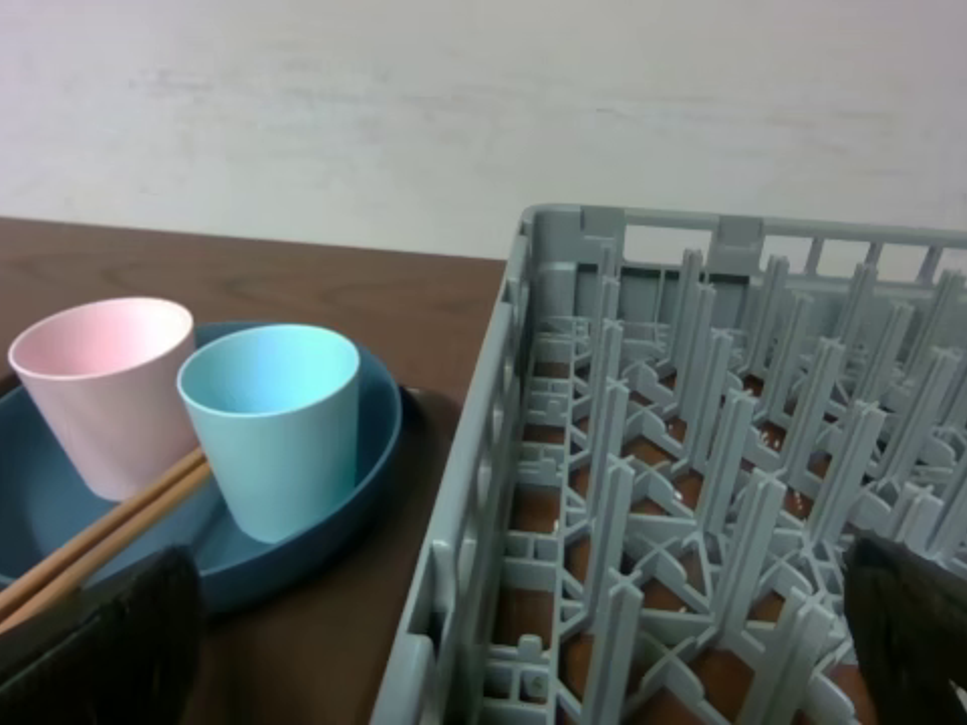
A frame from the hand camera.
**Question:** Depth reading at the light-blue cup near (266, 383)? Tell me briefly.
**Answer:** 31.4 centimeters or so.

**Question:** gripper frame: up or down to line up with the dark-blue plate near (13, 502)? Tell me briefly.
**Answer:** Go down.

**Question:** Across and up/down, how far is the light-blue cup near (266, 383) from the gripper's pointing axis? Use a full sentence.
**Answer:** It's 11.8 centimeters left and 7.0 centimeters down in the gripper's frame.

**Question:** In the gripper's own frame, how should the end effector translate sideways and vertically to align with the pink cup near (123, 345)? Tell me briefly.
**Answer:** Go 19.7 centimeters left and 5.9 centimeters down.

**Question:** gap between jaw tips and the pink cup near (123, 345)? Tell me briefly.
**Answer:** It's 30.8 centimeters.

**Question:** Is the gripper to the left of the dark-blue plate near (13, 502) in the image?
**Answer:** No.

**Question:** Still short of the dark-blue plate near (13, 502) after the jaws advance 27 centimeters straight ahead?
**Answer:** No.

